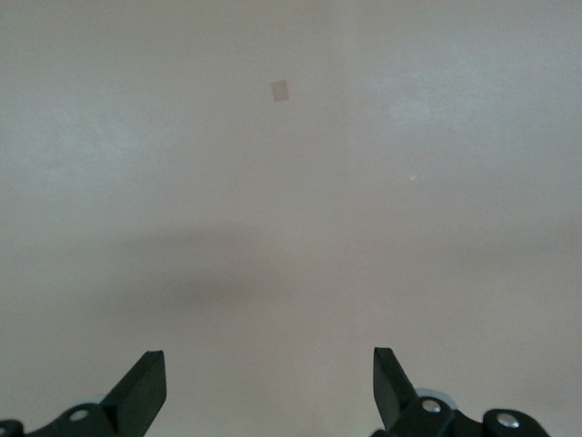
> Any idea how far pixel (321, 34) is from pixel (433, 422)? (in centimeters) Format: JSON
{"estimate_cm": 53.6}
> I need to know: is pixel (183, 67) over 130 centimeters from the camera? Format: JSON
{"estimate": false}
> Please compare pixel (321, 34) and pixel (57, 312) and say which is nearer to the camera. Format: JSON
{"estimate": "pixel (321, 34)"}
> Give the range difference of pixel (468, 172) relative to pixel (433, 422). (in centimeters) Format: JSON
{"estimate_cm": 45.0}
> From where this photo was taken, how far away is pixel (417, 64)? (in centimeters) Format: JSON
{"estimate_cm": 52.1}
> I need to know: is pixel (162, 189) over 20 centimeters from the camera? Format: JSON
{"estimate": true}
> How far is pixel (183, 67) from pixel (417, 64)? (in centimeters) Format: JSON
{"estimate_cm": 35.3}
